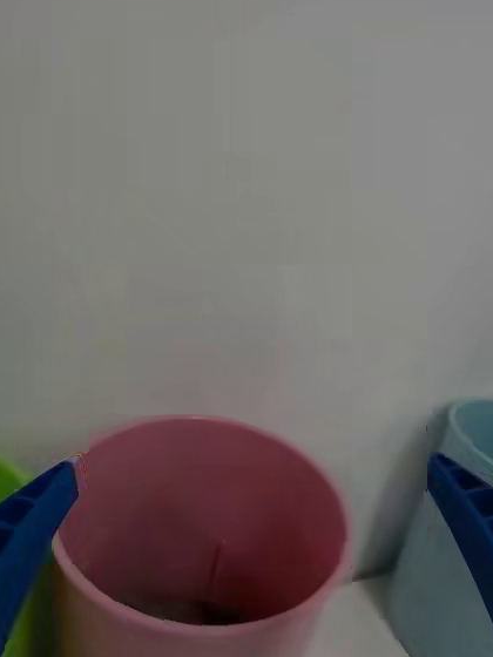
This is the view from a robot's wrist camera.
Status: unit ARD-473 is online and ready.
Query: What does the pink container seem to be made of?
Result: It looks like it's made of plastic.
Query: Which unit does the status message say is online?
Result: ARD-473.
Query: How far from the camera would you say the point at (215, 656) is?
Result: 7.5 inches
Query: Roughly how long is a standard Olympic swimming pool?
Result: An Olympic swimming pool is 50 metres long.
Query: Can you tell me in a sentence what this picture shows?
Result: A pink round container stands near a pale wall, with a light blue container to its right and something bright green to its left.
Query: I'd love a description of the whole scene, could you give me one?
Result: Colourful open-topped containers are lined up in front of a plain, greyish-white wall, with a pink one most fully in view. A pale blue one is partly visible on the right and a bright green object peeks in on the left. Dark blue gripper fingers reach in from both sides.
